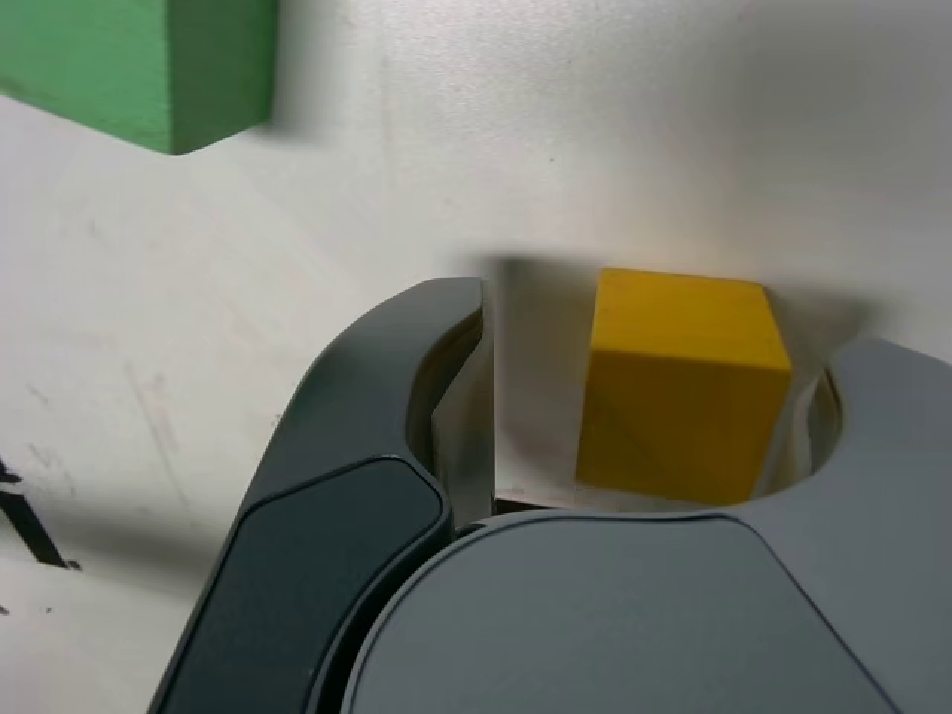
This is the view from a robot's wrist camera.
(1) Set the gripper width for the yellow cube located at x=689, y=363: how wide is it?
A) 0.092 metres
B) 0.037 metres
C) 0.058 metres
Solution: B)
